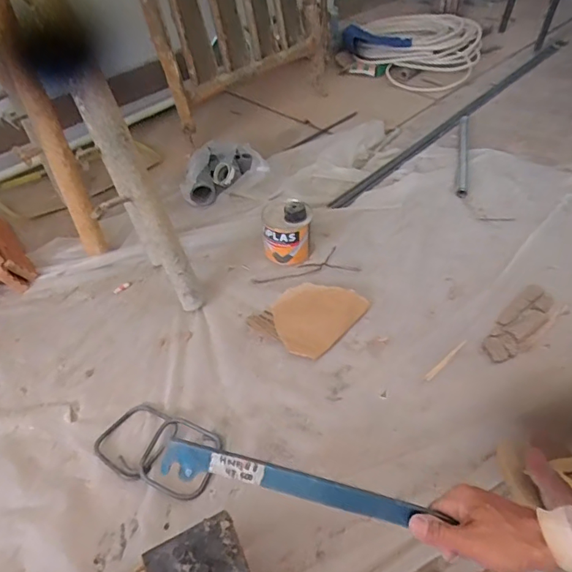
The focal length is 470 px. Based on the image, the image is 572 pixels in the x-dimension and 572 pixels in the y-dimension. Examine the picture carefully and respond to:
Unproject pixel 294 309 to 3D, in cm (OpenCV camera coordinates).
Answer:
(1.4, 4.1, 82.6)

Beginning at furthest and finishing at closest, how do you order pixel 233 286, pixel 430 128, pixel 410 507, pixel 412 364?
1. pixel 430 128
2. pixel 233 286
3. pixel 412 364
4. pixel 410 507

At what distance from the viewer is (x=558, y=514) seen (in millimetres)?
408

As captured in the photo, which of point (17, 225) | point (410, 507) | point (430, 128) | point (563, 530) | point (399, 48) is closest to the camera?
point (563, 530)

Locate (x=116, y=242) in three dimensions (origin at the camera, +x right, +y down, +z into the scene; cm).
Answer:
(-33.2, -8.6, 92.3)

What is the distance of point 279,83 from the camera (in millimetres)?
1324

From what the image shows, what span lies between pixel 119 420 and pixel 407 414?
16.62 inches

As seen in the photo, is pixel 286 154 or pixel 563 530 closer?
pixel 563 530

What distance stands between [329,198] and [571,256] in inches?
19.71

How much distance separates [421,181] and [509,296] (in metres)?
0.361

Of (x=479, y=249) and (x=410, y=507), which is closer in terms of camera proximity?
(x=410, y=507)

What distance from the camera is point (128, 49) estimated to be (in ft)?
3.601

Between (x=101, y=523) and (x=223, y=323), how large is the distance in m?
0.352

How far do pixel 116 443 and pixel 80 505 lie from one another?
0.090 meters

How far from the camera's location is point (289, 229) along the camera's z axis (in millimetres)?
873

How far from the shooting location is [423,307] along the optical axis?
835mm

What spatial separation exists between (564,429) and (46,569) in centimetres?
71.3

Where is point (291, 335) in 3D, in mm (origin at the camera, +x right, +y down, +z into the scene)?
(10, 83, 790)

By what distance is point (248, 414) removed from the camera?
0.689m

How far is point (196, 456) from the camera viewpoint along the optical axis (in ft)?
1.412

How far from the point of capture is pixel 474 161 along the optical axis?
1.129m

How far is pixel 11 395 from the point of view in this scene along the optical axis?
738mm

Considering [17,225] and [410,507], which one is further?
[17,225]
